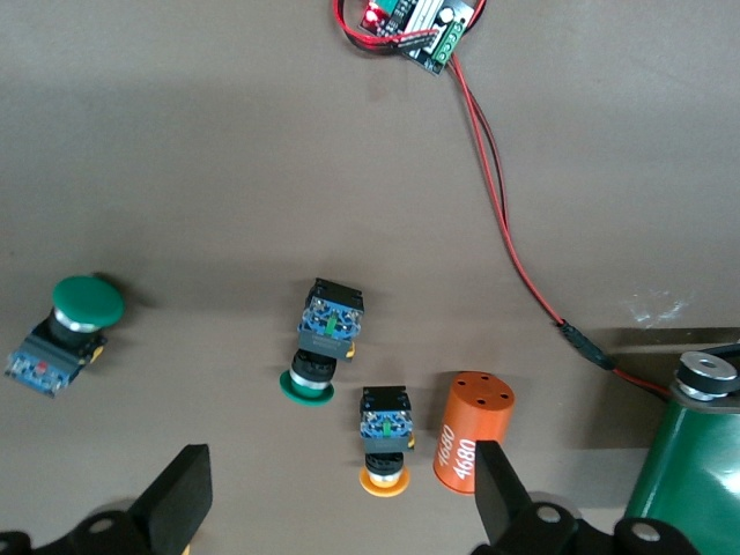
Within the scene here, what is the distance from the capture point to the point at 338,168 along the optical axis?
26.6cm

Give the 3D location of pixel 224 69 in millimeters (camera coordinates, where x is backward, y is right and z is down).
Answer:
(-240, -80, -115)

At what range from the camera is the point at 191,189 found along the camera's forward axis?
26.7cm

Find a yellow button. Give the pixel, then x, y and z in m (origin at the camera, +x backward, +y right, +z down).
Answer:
[384, 439], at (-0.320, 0.008, 0.112)

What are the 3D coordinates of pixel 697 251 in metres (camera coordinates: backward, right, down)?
(-0.300, 0.219, -0.021)

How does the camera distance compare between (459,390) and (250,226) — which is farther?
(459,390)

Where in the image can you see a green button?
(322, 340)

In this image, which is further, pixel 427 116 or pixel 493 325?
pixel 493 325

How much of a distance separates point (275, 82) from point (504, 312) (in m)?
0.21

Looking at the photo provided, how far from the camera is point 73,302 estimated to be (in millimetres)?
265

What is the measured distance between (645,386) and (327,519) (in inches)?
11.29

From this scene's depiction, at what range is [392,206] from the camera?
0.910ft

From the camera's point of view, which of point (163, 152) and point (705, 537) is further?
point (705, 537)

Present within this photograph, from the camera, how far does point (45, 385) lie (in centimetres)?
28.7

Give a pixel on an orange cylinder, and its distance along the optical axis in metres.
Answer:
(473,431), 0.303 metres

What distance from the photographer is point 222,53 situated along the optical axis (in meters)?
0.24

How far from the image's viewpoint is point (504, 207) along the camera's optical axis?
279 mm

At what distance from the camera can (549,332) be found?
12.69 inches

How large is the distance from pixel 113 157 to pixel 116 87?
3.9 centimetres

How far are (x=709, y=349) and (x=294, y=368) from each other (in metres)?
0.28
